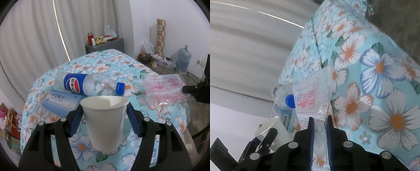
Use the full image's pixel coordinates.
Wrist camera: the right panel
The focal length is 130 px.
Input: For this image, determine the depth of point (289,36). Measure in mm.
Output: 1162 mm
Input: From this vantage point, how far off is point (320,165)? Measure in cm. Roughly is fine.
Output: 18 cm
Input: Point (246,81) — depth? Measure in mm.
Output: 1373 mm
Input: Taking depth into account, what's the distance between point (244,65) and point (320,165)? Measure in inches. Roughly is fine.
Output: 55 in
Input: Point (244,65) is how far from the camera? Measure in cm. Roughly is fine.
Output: 126 cm
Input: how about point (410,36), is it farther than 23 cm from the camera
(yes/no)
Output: yes
